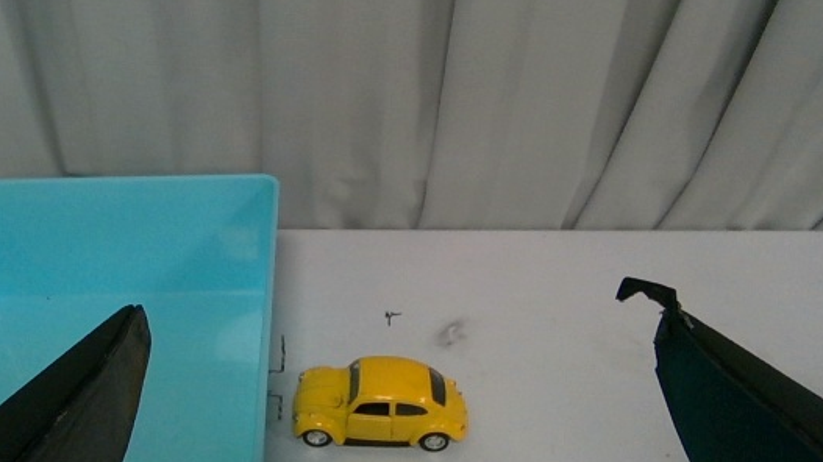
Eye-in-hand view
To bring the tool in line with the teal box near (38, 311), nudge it left.
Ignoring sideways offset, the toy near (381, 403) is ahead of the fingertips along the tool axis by seven inches.
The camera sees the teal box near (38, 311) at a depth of eighteen inches.
